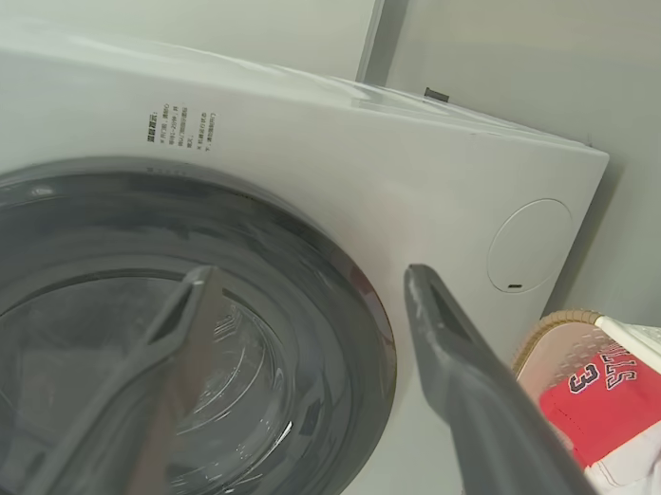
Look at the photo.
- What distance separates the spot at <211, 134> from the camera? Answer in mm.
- 363mm or so.
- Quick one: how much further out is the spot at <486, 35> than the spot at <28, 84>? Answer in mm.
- 422mm.
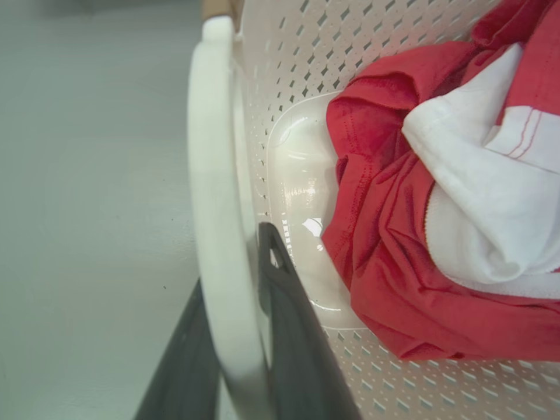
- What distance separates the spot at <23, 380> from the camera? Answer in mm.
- 197mm or so.
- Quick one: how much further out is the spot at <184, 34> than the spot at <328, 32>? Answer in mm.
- 53mm.
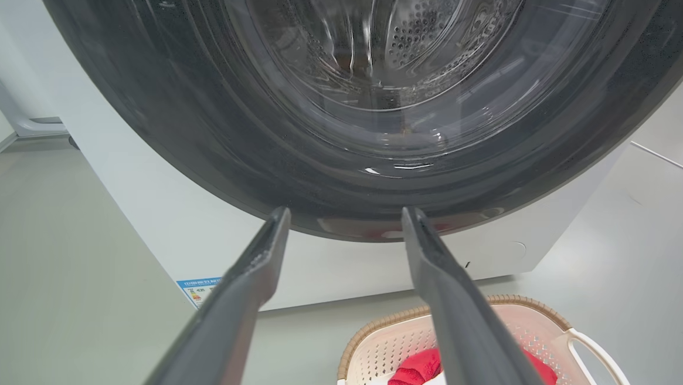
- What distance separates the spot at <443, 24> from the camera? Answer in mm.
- 261mm or so.
